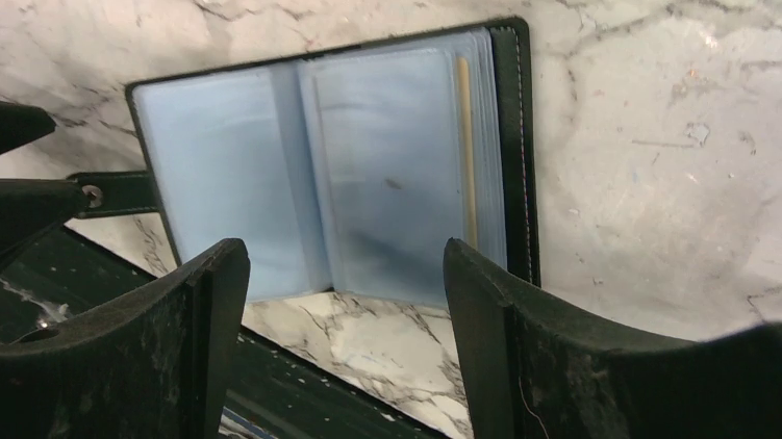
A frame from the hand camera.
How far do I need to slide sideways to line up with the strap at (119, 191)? Around 0.106 meters to the left.
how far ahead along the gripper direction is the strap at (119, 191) Estimated 0.053 meters.
